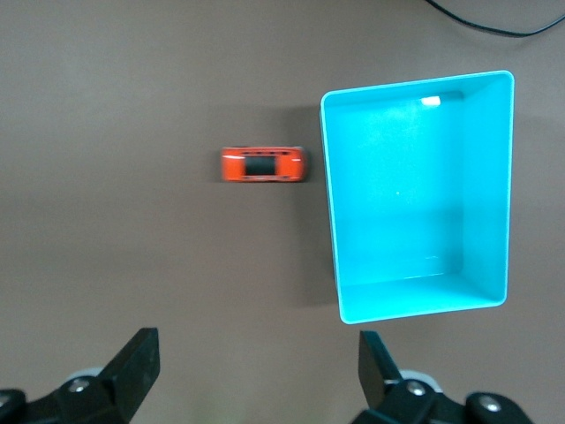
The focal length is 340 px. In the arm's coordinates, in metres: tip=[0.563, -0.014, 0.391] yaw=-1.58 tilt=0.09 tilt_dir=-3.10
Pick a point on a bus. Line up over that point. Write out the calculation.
Bus: pixel (264, 164)
Spot straight below the gripper: (274, 200)
Error right in the image ≈ -0.013 m
Error up in the image ≈ 0.061 m
Image right, in the arm's axes = (cos(yaw), sin(yaw)) = (cos(-1.58), sin(-1.58)) = (-0.009, -1.000)
Image up, in the arm's axes = (-sin(yaw), cos(yaw)) = (1.000, -0.009)
Move = error right * image right + error up * image up = -0.013 * (-0.009, -1.000) + 0.061 * (1.000, -0.009) = (0.061, 0.012) m
Goal = tip + move = (0.563, -0.014) + (0.061, 0.012) = (0.624, -0.002) m
Distance to move = sqrt(0.061^2 + 0.012^2) = 0.062 m
Lined up already (within 0.02 m)? 0.062 >= 0.02, so no
